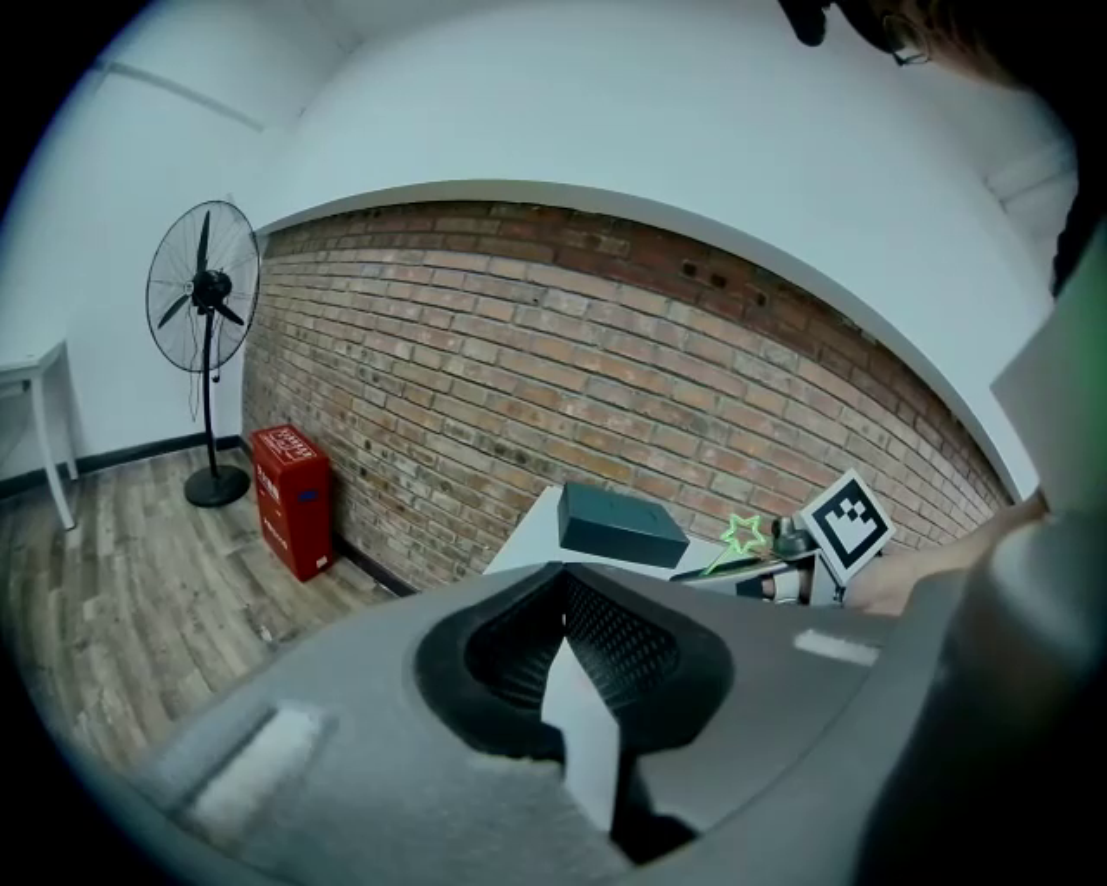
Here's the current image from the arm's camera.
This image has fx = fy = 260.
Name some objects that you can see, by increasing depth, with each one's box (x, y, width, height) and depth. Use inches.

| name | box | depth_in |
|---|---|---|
| dark green box | [559, 483, 129, 85] | 16.9 |
| white table | [484, 486, 239, 94] | 17.3 |

